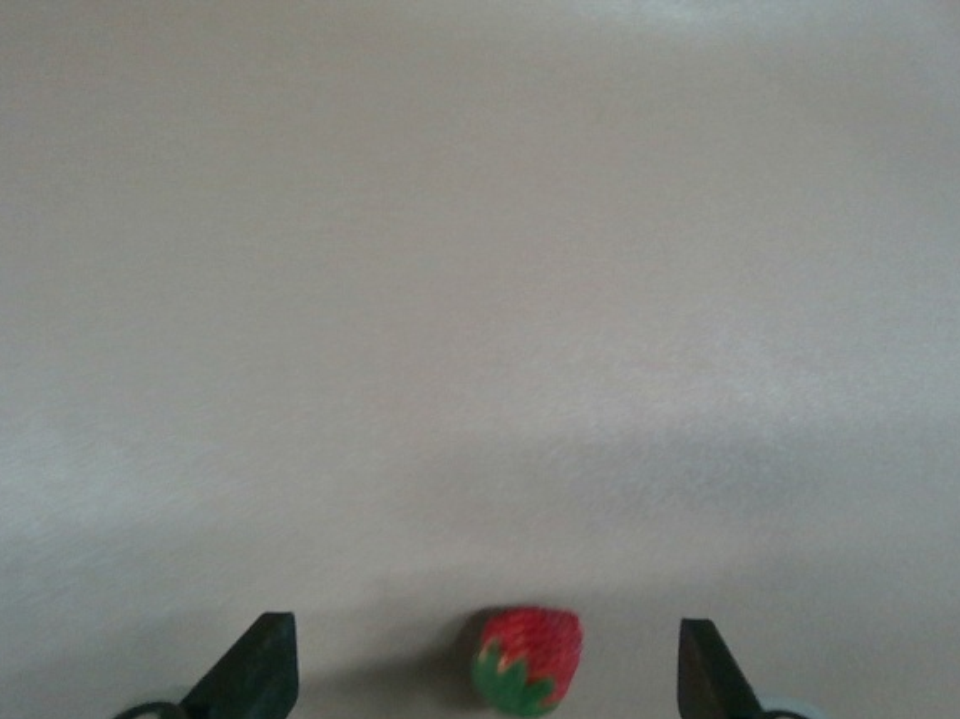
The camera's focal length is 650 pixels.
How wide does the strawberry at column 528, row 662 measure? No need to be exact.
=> 3cm
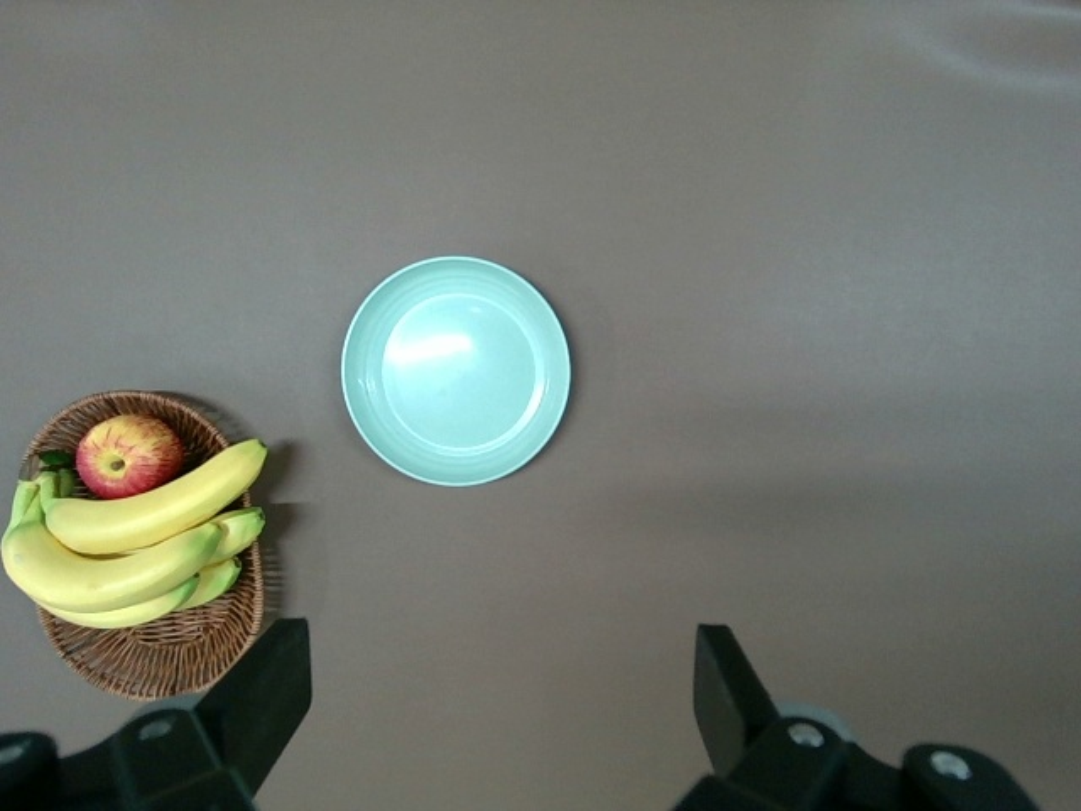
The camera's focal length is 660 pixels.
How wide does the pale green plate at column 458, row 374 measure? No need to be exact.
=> 20cm
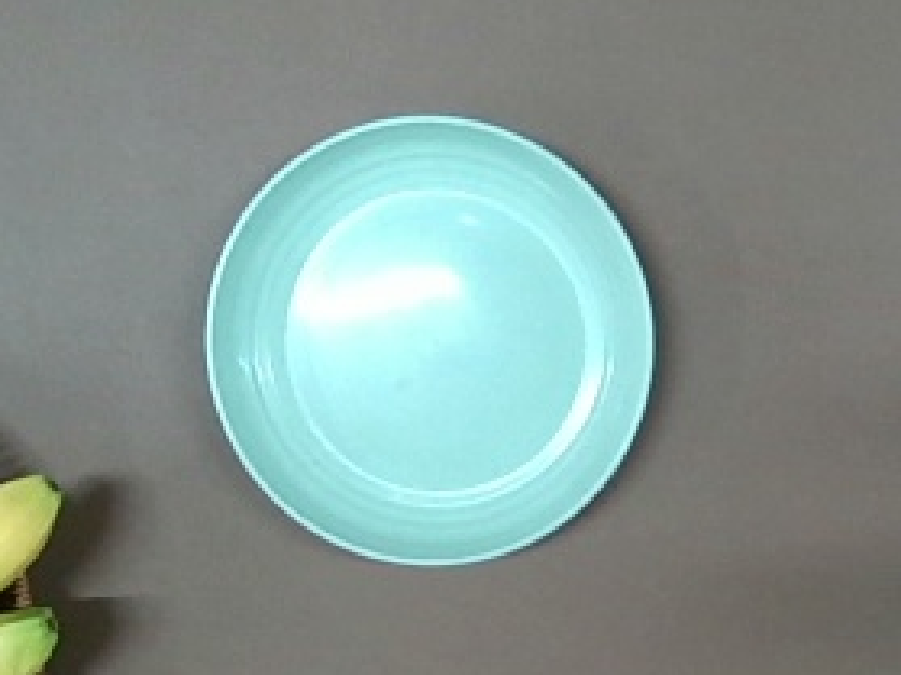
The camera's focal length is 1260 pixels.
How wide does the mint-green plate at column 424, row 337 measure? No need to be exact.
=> 20cm
